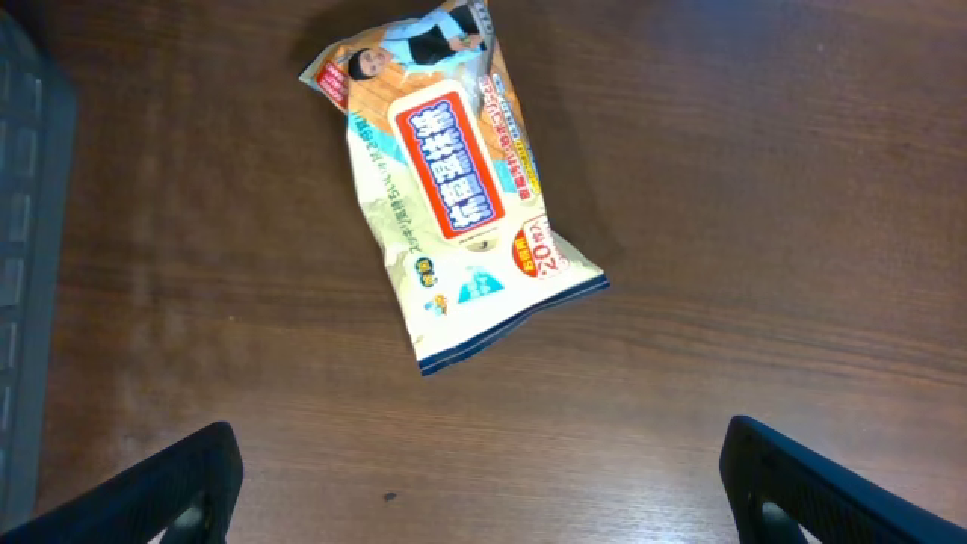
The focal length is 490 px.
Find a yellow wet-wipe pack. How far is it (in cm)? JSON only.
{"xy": [481, 265], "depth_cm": 31.9}
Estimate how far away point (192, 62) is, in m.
0.33
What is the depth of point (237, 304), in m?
0.33
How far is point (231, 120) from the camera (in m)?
0.33
